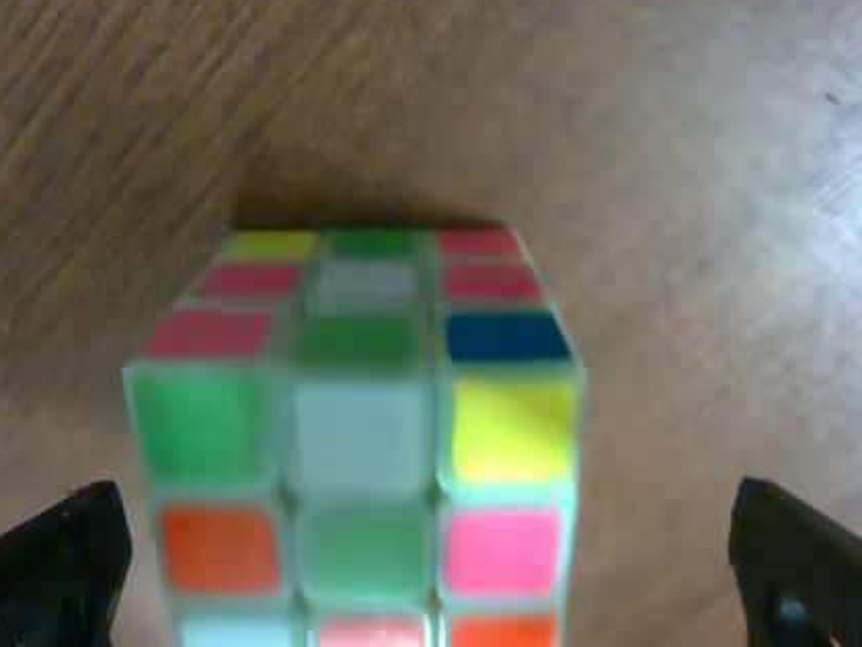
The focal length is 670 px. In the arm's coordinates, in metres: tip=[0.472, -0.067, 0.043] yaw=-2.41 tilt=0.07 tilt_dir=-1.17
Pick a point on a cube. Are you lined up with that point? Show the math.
Cube: pixel (360, 424)
Spot straight below the gripper: (411, 519)
Offset right in the picture ~ -0.006 m
Offset up in the picture ~ 0.020 m
Picture right, in the arm's axes = (cos(yaw), sin(yaw)) = (cos(-2.41), sin(-2.41)) = (-0.744, -0.668)
Picture up, in the arm's axes = (-sin(yaw), cos(yaw)) = (0.668, -0.744)
Move = offset right * picture right + offset up * picture up = -0.006 * (-0.744, -0.668) + 0.020 * (0.668, -0.744) = (0.018, -0.011) m
Target = tip + move = (0.472, -0.067) + (0.018, -0.011) = (0.490, -0.078) m
Distance to move = sqrt(0.018**2 + (-0.011)**2) = 0.021 m
Lined up (within 0.02 m)? 0.021 >= 0.02, so no
